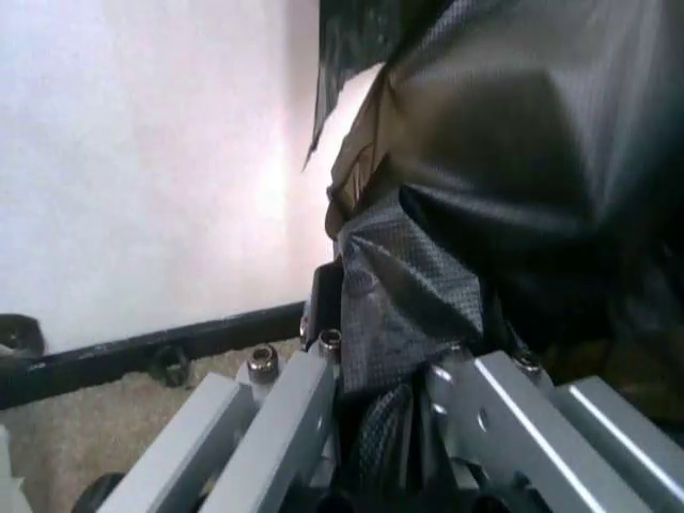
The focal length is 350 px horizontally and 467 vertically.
1. I'm trying to figure out if the surface at 113,335 or the surface at 114,245 is closer to the camera. Which?
The surface at 114,245.
2. I'm trying to figure out if the surface at 131,216 or the surface at 118,136 is closer to the camera. Which?
The surface at 118,136.
3. I'm trying to figure out if the surface at 278,41 or the surface at 141,258 is closer to the camera. Which?
The surface at 278,41.
4. How far back from the lens is the surface at 92,398?
41.0cm.
5. Estimate the distance that separates the surface at 92,398 and the surface at 278,41.
38.0cm.
